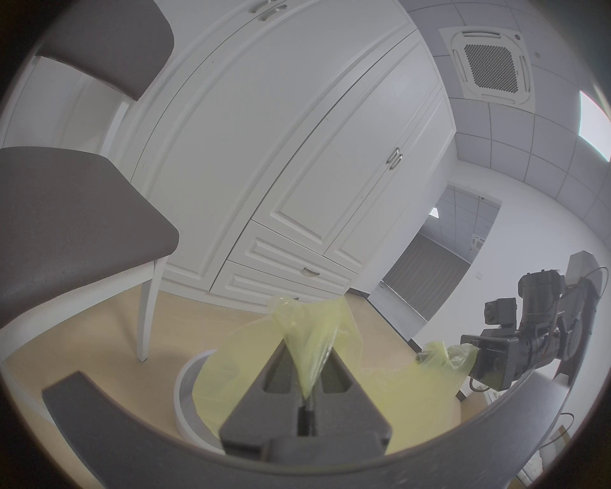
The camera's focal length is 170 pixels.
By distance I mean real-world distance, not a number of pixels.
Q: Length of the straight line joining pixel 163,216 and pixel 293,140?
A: From pixel 163,216 to pixel 293,140 it is 43.3 cm.
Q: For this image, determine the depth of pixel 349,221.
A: Measured from the camera, pixel 349,221 is 76.9 cm away.
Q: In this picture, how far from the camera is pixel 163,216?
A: The camera's distance to pixel 163,216 comes out to 23.1 cm.
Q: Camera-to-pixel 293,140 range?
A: The distance from the camera to pixel 293,140 is 47.9 cm.
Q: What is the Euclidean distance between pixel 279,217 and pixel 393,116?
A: The estimated distance from pixel 393,116 to pixel 279,217 is 68.4 cm.
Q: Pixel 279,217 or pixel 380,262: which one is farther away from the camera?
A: Between pixel 279,217 and pixel 380,262, the object deeper in the scene is pixel 380,262.
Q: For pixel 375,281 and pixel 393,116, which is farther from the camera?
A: Of pixel 375,281 and pixel 393,116, the camera is farther from pixel 375,281.
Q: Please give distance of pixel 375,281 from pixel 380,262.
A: Pixel 375,281 and pixel 380,262 sit about 39.2 cm from each other.
